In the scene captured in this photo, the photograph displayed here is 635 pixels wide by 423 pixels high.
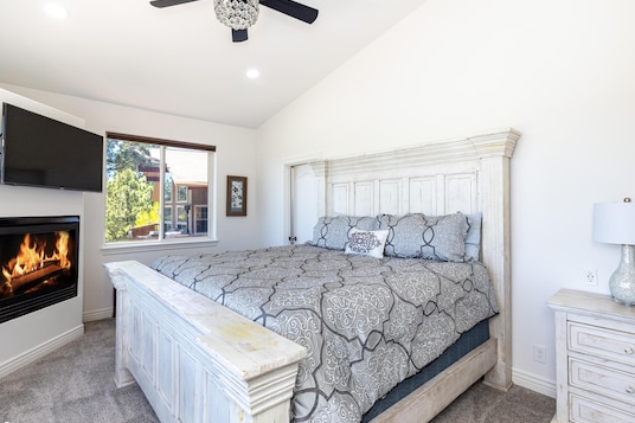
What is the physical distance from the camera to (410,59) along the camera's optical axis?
3.19 meters

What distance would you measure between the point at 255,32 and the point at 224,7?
1364 millimetres

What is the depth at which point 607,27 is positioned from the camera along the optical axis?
2139mm

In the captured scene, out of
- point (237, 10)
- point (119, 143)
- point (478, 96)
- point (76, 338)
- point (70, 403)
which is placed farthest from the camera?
point (119, 143)

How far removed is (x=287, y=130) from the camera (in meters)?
4.57

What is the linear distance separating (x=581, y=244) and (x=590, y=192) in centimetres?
36

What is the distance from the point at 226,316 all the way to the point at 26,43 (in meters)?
3.05

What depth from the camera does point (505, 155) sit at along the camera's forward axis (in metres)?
2.49

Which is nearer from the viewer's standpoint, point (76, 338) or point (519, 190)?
point (519, 190)

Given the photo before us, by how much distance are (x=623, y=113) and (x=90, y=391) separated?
4.01 metres

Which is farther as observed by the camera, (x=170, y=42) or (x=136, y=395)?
(x=170, y=42)

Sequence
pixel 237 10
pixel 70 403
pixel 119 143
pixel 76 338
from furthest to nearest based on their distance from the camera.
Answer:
pixel 119 143, pixel 76 338, pixel 70 403, pixel 237 10

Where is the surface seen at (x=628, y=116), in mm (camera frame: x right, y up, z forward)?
(1940, 597, 2081)

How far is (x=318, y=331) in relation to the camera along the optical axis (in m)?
1.28

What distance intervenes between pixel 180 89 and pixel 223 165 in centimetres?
131

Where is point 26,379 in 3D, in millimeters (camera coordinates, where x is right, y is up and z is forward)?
(-2222, -1279, 2468)

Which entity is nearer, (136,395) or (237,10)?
(237,10)

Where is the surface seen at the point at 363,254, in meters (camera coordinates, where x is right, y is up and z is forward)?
(0.39, -0.36, 2.83)

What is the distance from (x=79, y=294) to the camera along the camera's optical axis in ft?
11.0

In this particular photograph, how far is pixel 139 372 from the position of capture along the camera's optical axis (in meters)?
2.17

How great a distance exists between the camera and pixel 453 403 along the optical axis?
2.26 meters

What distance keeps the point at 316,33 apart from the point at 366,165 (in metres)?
1.43

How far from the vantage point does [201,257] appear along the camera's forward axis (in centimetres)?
253
